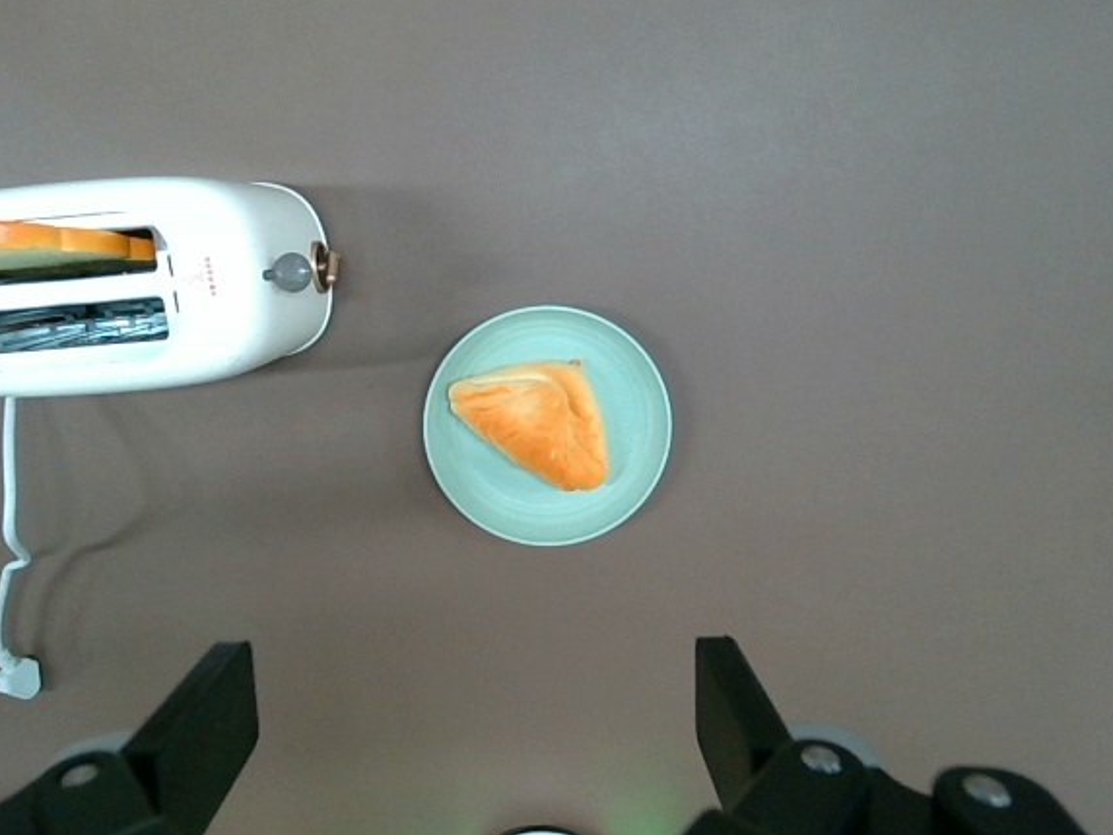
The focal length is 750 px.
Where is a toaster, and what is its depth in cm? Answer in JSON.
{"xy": [230, 298], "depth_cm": 44.7}
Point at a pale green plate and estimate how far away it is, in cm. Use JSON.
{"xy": [509, 501], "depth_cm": 62.7}
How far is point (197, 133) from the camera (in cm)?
58.7
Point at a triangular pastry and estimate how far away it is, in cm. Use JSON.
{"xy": [535, 408], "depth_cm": 57.7}
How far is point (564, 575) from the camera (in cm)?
64.8
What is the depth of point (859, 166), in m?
0.583
